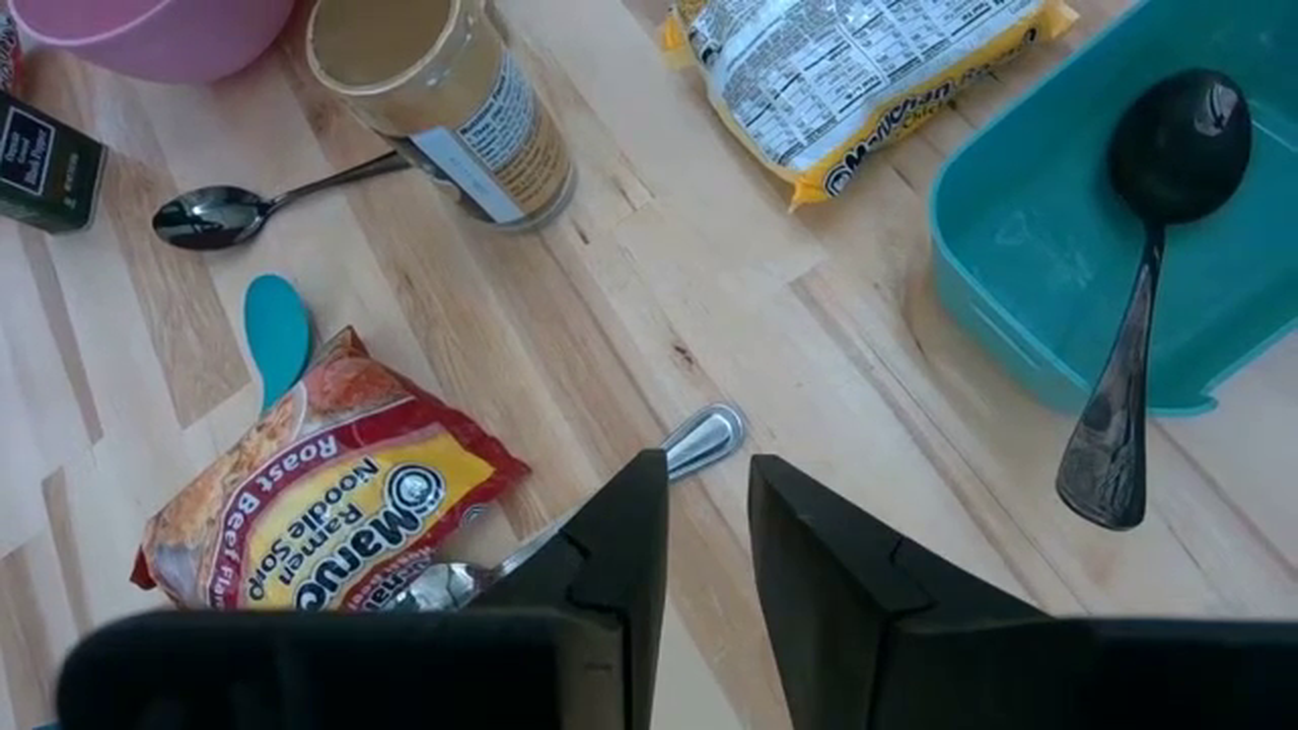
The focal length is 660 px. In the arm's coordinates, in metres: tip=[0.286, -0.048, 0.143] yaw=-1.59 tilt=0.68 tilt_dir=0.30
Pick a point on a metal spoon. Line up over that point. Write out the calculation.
Metal spoon: pixel (704, 439)
Going straight down, the gripper lands at: (775, 525)
Error right in the picture: about -0.027 m
Error up in the picture: about 0.034 m
Picture right, in the arm's axes = (cos(yaw), sin(yaw)) = (cos(-1.59), sin(-1.59)) = (-0.019, -1.000)
Picture up, in the arm's axes = (-sin(yaw), cos(yaw)) = (1.000, -0.019)
Move = error right * picture right + error up * picture up = -0.027 * (-0.019, -1.000) + 0.034 * (1.000, -0.019) = (0.035, 0.026) m
Target = tip + move = (0.286, -0.048) + (0.035, 0.026) = (0.321, -0.022) m
Length of the move = sqrt(0.035^2 + 0.026^2) = 0.044 m
Already lined up (within 0.02 m)? 0.044 >= 0.02, so no
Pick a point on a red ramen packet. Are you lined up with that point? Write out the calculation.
Red ramen packet: pixel (305, 528)
Going straight down, the gripper lands at: (775, 525)
Error right in the picture: about -0.172 m
Error up in the picture: about -0.002 m
Picture right, in the arm's axes = (cos(yaw), sin(yaw)) = (cos(-1.59), sin(-1.59)) = (-0.019, -1.000)
Picture up, in the arm's axes = (-sin(yaw), cos(yaw)) = (1.000, -0.019)
Move = error right * picture right + error up * picture up = -0.172 * (-0.019, -1.000) + (-0.002) * (1.000, -0.019) = (0.001, 0.172) m
Target = tip + move = (0.286, -0.048) + (0.001, 0.172) = (0.287, 0.124) m
Length of the move = sqrt(0.001^2 + 0.172^2) = 0.172 m
Lined up (within 0.02 m)? 0.172 >= 0.02, so no
